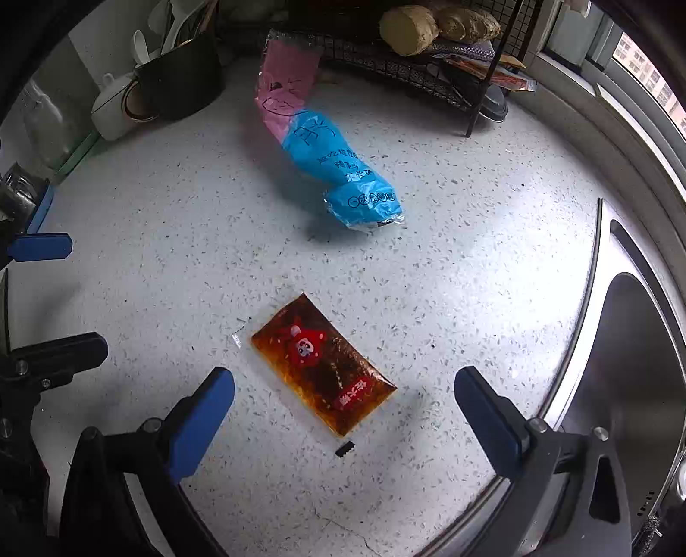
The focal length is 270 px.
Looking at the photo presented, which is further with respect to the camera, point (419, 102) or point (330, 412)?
point (419, 102)

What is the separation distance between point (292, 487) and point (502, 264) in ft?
0.562

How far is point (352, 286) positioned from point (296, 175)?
0.085 m

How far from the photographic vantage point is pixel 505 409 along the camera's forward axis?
6.7cm

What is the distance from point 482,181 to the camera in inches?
6.33

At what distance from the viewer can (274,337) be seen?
125mm

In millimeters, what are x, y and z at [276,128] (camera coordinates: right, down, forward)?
(-43, -99, 149)

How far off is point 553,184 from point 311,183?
0.665 feet

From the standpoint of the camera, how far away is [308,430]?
11.1 cm

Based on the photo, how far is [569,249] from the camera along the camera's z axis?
0.142 meters

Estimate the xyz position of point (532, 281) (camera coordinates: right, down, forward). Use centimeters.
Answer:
(11.9, 0.0, 13.5)

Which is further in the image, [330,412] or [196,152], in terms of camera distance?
[196,152]

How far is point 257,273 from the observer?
140mm

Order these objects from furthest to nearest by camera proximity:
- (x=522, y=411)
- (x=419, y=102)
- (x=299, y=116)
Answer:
(x=419, y=102), (x=299, y=116), (x=522, y=411)

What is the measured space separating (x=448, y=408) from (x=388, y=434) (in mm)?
32

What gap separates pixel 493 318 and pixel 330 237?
10.3 centimetres

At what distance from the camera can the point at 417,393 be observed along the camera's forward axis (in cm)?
11.6

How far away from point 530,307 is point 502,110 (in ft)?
0.548

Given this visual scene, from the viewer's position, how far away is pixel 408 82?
0.174 meters

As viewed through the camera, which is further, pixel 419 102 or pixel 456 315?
pixel 419 102

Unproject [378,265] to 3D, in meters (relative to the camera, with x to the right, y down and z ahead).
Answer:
(0.019, -0.007, 0.140)

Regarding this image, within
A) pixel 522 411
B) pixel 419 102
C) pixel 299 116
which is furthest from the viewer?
pixel 419 102

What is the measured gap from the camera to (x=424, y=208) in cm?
15.2
